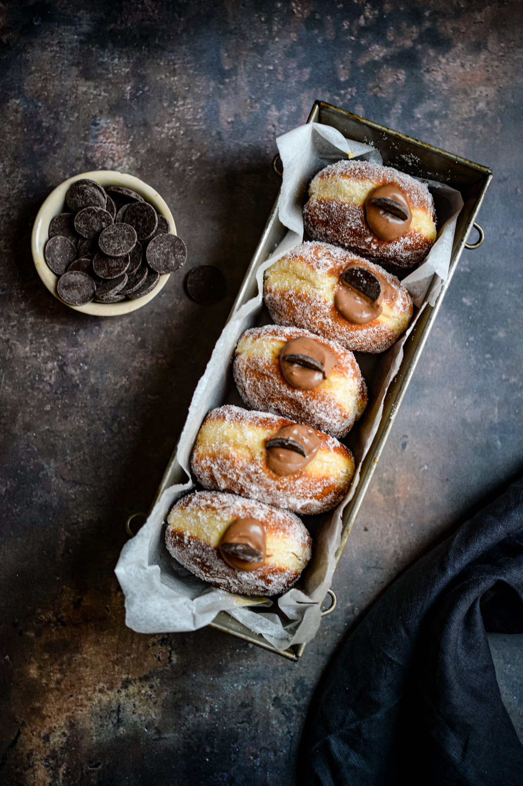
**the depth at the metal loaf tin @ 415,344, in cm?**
Approximately 37.2cm.

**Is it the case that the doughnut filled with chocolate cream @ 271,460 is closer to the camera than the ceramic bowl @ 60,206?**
Yes.

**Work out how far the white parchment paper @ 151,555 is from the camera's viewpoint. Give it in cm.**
Approximately 36.8cm.

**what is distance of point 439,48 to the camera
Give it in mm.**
Approximately 444mm.

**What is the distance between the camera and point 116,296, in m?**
Approximately 0.401m.

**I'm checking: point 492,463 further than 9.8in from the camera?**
Yes.

